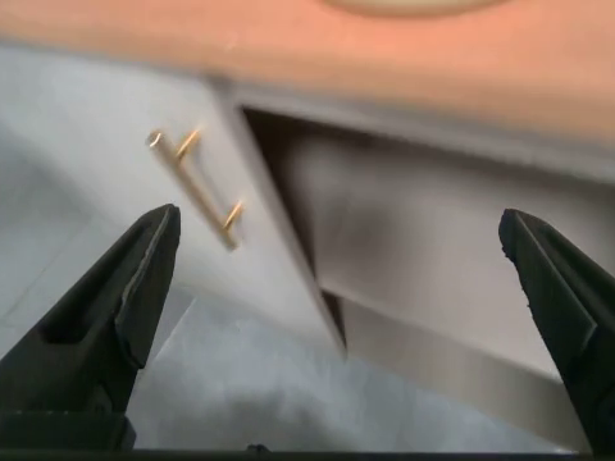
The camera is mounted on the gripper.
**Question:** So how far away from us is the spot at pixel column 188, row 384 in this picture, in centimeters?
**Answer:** 90.7 cm

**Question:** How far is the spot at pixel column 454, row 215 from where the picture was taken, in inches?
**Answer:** 20.6 in

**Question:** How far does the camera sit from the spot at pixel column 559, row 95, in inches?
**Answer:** 5.2 in

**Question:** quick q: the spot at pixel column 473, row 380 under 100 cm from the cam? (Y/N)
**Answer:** Y

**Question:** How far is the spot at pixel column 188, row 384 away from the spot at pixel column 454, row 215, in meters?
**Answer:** 0.681 m

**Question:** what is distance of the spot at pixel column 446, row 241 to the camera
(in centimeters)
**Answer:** 50.6 cm

